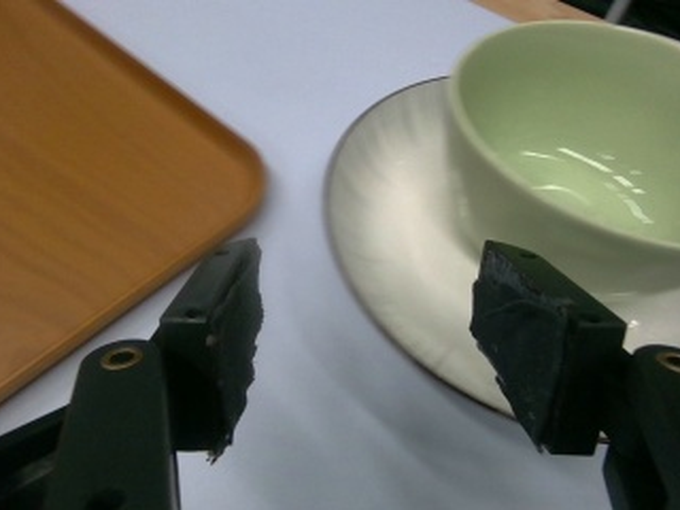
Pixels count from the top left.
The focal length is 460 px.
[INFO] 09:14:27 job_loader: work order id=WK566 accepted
**How much distance lies between the wooden tray at (1,192) and pixel (445,285), point to point (cm)?**
21.0 cm

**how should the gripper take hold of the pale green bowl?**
Pinch its rim gently with one finger inside and one outside, since it looks like it could chip.

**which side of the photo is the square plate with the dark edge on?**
The plate with the dark edge is round, not square, and it's on the right.

**What's the camera depth reading for the wooden tray at (1,192) (cm)?**
21.1 cm

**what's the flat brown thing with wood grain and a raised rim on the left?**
It looks like a wooden tray with a rounded corner.

**From this vantage point, how far off is pixel (445,285) (cm)?**
19.6 cm

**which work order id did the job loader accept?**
The job loader accepted work order WK566.

**Which lies at a shorter distance from the camera: the white saucer at (392,245) or the pale green cup at (606,149)?**
the white saucer

